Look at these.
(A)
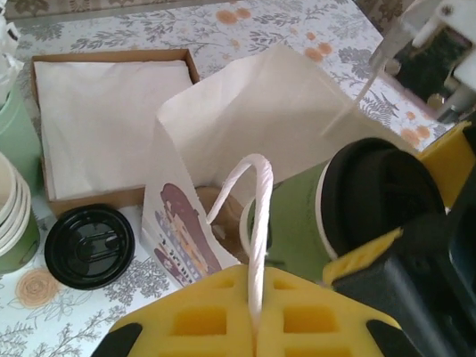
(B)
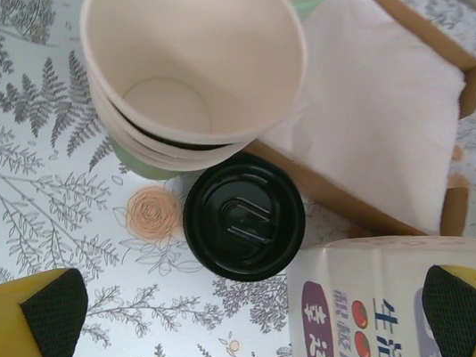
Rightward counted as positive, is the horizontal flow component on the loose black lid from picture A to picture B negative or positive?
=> Positive
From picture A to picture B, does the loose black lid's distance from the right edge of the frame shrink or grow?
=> Shrink
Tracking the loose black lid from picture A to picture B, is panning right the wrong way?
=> No
